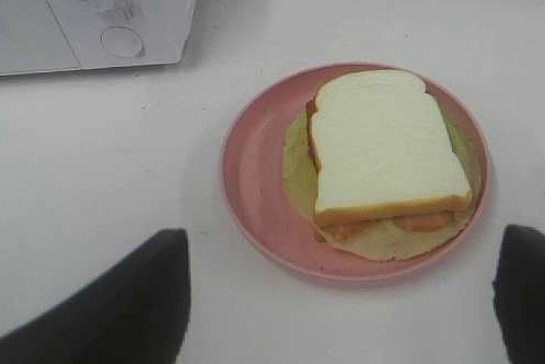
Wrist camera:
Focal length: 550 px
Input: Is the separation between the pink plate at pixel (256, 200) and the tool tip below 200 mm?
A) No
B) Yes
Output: A
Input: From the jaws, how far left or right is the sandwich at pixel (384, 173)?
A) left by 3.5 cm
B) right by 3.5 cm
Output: B
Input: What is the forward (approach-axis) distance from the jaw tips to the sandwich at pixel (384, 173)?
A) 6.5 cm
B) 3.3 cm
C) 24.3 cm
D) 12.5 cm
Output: C
